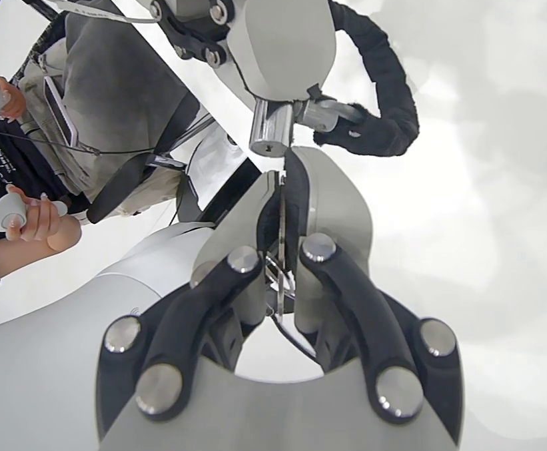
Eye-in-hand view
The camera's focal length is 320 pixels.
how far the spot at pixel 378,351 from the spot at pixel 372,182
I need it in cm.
36.0 cm
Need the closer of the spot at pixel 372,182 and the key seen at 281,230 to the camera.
the key seen at 281,230
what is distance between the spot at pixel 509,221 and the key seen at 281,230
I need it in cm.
34.8 cm
